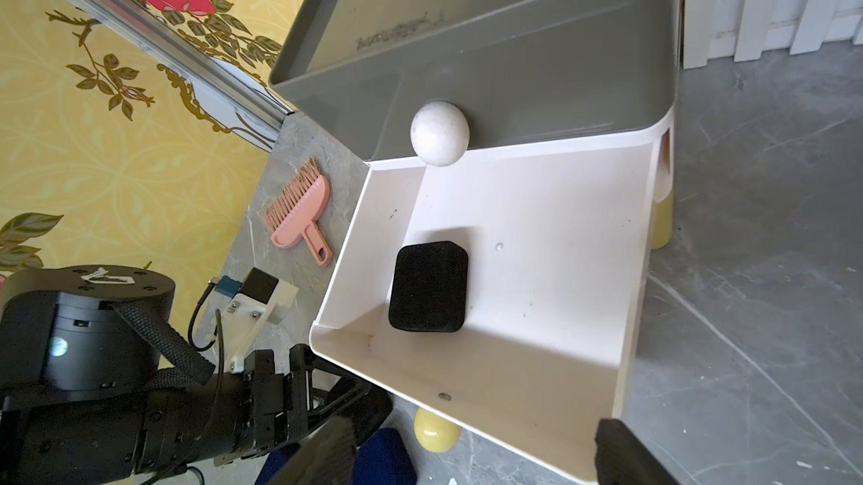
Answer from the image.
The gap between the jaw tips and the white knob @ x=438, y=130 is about 11.7 centimetres.
